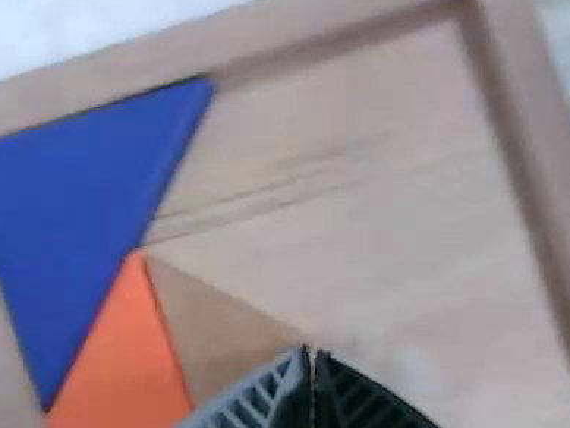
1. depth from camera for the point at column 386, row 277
Around 13.2 cm.
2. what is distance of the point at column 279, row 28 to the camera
Around 12.7 cm.
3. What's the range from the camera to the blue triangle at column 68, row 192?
Around 12.6 cm.
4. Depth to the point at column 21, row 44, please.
Around 13.2 cm.
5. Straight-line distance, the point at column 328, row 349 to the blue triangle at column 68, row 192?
Around 5.8 cm.
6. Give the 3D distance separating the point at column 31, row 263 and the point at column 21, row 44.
Around 4.1 cm.
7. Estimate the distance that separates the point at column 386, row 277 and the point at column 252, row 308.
Around 2.7 cm.
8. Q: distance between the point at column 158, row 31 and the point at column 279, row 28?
Around 2.2 cm.
